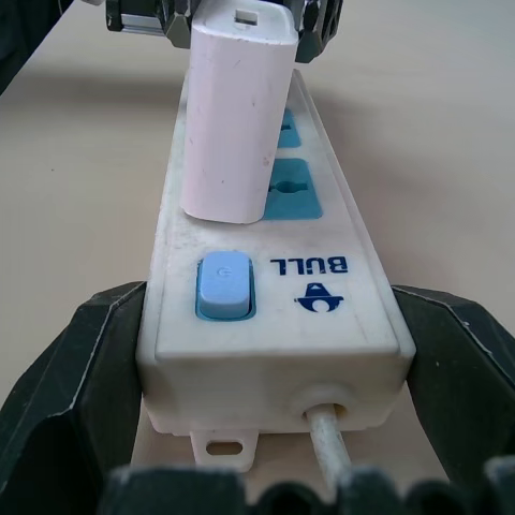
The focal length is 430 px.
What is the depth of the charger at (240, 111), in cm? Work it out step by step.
True size ≈ 2.1 cm
Edges: (186, 106), (283, 115)
Size in the image = √((283 - 186)² + (115 - 106)²) = 97 px
Distance from the camera = focal length · true size / size in the image = 430 · 2.1 / 97 = 9.3 cm
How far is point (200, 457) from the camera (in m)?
0.10
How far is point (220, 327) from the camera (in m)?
0.09
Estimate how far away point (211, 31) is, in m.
0.08
